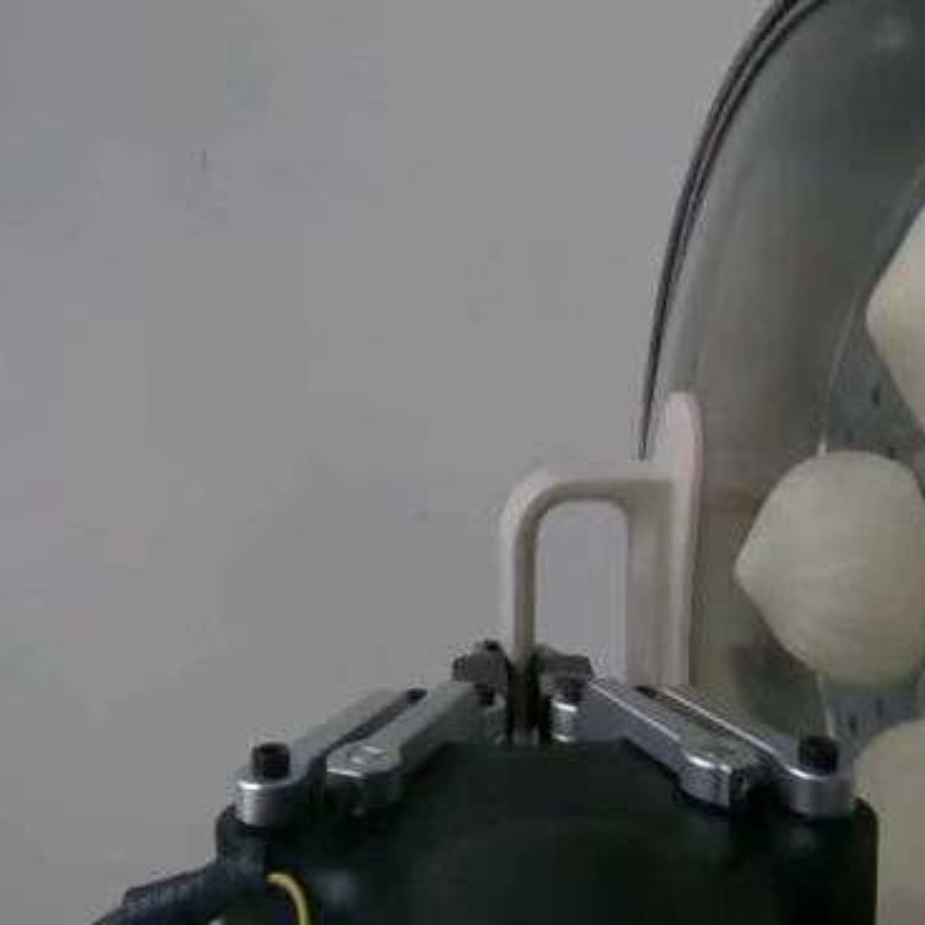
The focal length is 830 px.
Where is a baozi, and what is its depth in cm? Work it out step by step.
Location: (838, 554)
Edge pixels: (835, 453), (835, 679)
Span in the image = 679 - 453 = 226 px
Physical span ≈ 7.7 cm
Distance from the camera = focal length · physical span / span in the image = 830 · 7.7 / 226 = 28.3 cm
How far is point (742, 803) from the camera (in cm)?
15.0
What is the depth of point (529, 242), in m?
0.517
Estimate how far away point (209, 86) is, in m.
0.496
